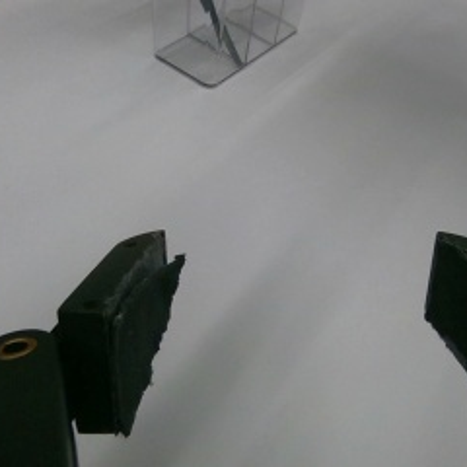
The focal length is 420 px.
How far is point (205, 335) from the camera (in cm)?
20.9
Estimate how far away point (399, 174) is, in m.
0.29
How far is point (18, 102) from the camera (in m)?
0.28
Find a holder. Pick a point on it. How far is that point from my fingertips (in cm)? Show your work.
Where the fingertips would meet: at (298, 261), depth ≈ 11.4 cm
Holder: at (211, 65), depth ≈ 31.3 cm
Forward = object depth - fingertip depth = 31.3 - 11.4 = 19.9 cm
Right of the fingertips ≈ -4.8 cm
Down from the fingertips ≈ -13.2 cm
Distance = √(forward² + right² + down²) = √(19.9² + (-4.8)² + (-13.2)²) = 24.4 cm
